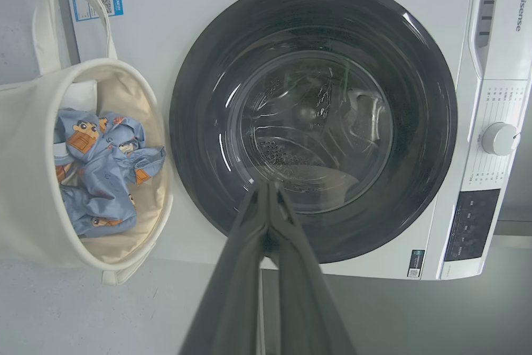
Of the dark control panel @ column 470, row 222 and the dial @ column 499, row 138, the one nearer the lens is the dial.
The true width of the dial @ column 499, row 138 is forty-seven millimetres.
